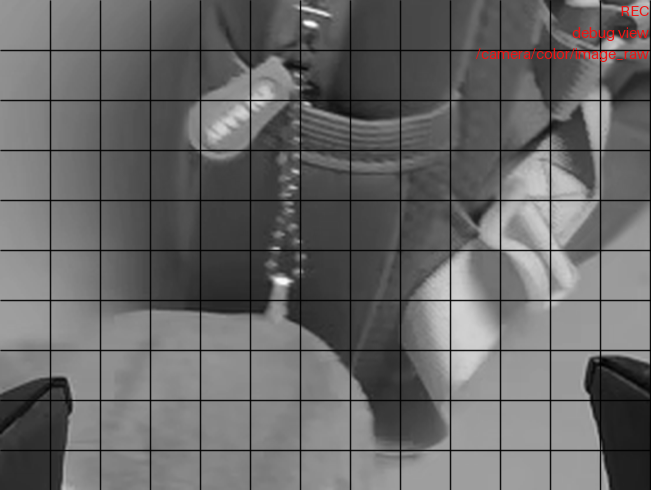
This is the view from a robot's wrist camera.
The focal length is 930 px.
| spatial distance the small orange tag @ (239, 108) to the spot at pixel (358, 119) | 1.1 inches |
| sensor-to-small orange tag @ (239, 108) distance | 7.9 inches |
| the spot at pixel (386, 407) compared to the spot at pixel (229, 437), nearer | the spot at pixel (229, 437) |
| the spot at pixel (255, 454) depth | 7.7 inches |
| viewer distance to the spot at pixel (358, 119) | 8.3 inches |
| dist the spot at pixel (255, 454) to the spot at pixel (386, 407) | 2.8 inches |
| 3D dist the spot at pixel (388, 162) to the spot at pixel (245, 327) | 2.0 inches |
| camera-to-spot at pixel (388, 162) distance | 8.3 inches |
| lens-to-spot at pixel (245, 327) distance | 8.5 inches |
